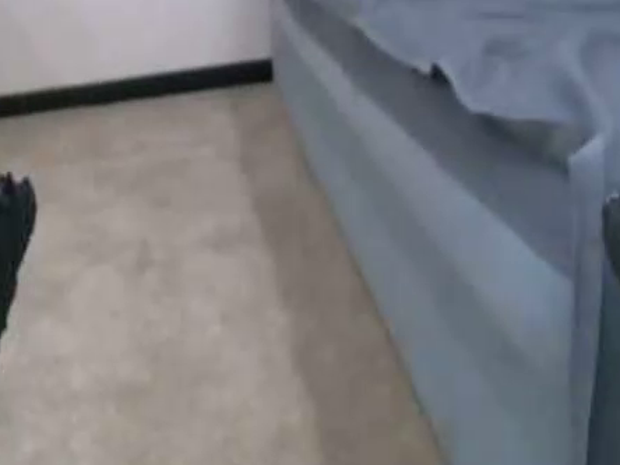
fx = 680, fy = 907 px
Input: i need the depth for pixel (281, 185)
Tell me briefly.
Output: Estimated at 130.1 centimeters.
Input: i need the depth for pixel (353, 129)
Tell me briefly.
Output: About 89.5 centimeters from the camera.
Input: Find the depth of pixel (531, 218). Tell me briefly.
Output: 44.1 centimeters or so.
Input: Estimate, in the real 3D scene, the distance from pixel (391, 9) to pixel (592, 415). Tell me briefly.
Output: The distance is about 46.6 centimeters.
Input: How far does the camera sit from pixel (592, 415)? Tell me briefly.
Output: Maybe 37.2 centimeters.
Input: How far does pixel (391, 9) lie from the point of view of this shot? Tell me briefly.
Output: About 75.5 centimeters from the camera.
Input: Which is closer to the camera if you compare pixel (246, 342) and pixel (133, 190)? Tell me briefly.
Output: Should be pixel (246, 342).
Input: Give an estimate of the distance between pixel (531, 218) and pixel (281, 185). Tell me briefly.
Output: Somewhere around 88.4 centimeters.
